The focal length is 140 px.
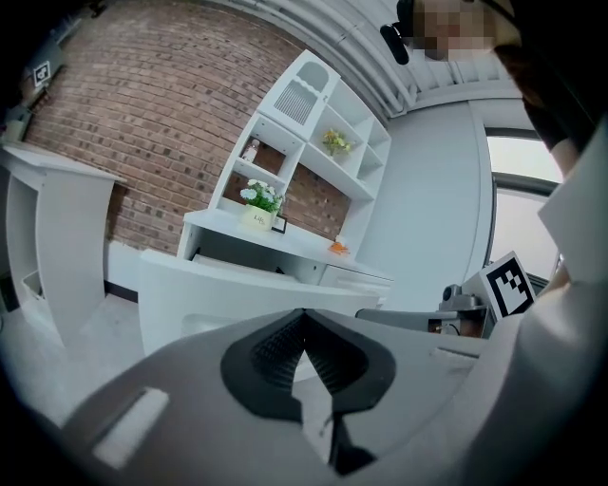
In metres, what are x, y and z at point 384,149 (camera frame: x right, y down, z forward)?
(0.720, -0.807, 1.059)

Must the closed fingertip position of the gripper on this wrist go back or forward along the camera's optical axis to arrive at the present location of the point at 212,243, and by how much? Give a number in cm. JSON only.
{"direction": "forward", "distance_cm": 43.0}

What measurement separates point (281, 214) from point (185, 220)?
81.4 cm

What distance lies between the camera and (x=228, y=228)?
28.9cm

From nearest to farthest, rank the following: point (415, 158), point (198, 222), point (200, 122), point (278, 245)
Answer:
point (198, 222) < point (278, 245) < point (200, 122) < point (415, 158)

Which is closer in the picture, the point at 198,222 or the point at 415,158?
the point at 198,222

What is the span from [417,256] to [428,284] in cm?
23.7

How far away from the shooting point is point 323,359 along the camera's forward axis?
0.075 m

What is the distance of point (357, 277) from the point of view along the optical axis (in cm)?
52.8

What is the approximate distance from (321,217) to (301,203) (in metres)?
0.232

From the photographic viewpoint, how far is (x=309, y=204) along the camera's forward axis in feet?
3.700

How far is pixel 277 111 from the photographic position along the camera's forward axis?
54.4 centimetres

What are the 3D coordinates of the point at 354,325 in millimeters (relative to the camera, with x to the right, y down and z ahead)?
(28, 47, 70)

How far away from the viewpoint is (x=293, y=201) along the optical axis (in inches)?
41.35

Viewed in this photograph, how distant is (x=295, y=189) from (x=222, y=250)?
0.694 m

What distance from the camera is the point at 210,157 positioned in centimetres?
70.1

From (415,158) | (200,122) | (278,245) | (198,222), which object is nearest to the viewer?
(198,222)

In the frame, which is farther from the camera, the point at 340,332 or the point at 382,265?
the point at 382,265

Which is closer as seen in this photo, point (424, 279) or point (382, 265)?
point (424, 279)

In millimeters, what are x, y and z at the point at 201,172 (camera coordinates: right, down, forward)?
(-601, -400, 700)

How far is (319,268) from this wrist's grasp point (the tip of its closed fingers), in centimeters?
35.7

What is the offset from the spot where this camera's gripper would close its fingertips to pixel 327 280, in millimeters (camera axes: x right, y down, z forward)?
(68, 78, 337)

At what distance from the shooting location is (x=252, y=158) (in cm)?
67.6

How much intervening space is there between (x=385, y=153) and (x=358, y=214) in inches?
24.32

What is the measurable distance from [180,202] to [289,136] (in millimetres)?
718

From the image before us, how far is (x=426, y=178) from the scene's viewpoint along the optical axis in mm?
1032

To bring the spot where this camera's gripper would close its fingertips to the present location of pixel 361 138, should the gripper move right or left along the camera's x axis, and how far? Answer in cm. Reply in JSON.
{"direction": "right", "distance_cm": 39.9}
